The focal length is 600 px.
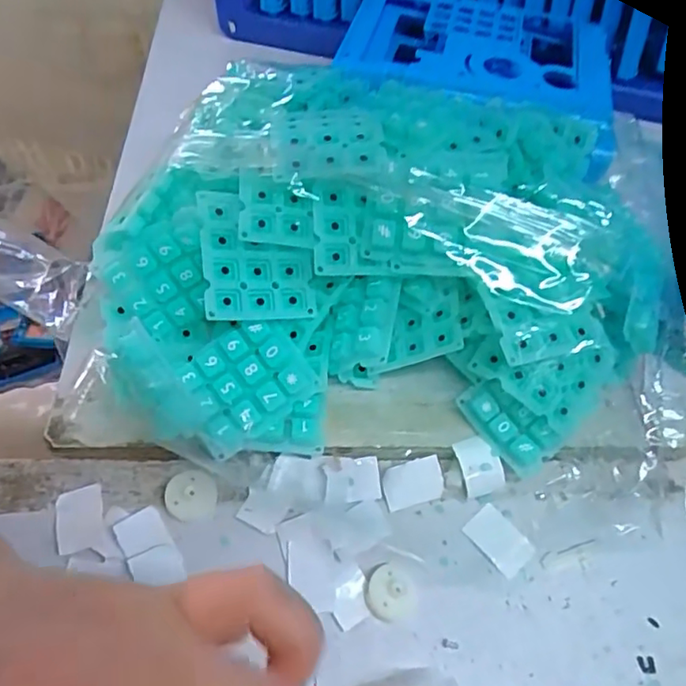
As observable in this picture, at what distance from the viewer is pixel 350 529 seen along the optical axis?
27.4cm

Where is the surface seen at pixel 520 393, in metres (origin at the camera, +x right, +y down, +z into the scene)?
(0.082, 0.023, 0.277)

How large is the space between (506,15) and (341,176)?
232mm

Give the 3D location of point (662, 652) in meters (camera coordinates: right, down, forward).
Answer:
(0.136, 0.132, 0.256)

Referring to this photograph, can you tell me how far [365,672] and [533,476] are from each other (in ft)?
0.39

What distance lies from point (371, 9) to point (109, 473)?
1.115 feet

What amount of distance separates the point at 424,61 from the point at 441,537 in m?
0.27

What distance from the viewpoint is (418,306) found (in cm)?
29.3

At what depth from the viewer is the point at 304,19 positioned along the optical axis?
46.4 cm

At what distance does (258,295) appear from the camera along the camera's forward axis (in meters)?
0.28

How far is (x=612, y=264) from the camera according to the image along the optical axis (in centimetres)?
26.9

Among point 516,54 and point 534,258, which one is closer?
point 534,258

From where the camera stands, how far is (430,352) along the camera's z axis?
282 millimetres

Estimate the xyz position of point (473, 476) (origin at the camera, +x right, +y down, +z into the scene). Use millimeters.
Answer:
(63, 64, 288)

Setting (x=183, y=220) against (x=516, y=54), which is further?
(x=516, y=54)

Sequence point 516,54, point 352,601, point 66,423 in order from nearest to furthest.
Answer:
point 352,601 < point 66,423 < point 516,54

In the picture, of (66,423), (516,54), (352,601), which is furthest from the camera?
(516,54)

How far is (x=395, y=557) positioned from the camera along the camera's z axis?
27.2 centimetres

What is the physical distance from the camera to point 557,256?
0.26 m

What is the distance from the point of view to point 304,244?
277mm

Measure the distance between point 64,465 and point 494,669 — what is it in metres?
0.21

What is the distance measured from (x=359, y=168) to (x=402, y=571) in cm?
18.0
